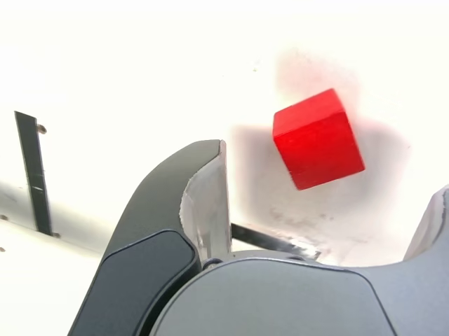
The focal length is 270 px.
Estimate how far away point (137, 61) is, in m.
0.19
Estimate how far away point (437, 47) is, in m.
0.15
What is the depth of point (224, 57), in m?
0.18
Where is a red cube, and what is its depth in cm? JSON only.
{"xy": [318, 138], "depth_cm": 14.9}
